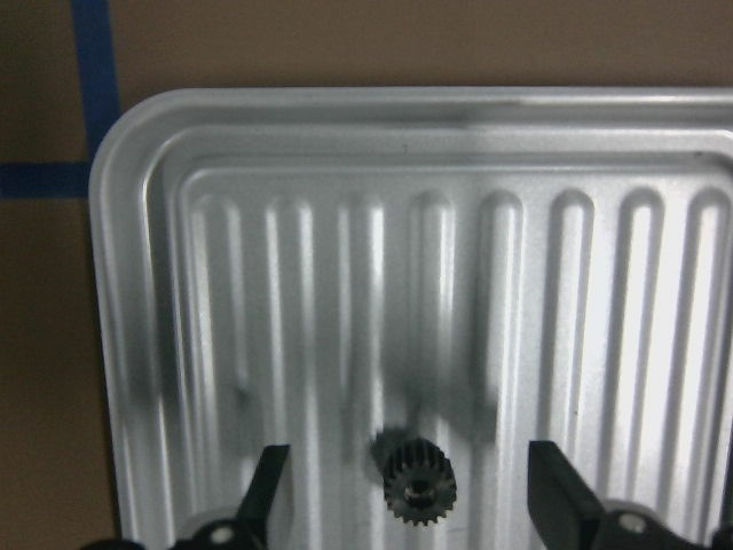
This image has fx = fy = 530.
- the gear at (418, 476) width (real): 0.8 in
- the gear at (418, 476) distance from viewpoint: 5.9 in
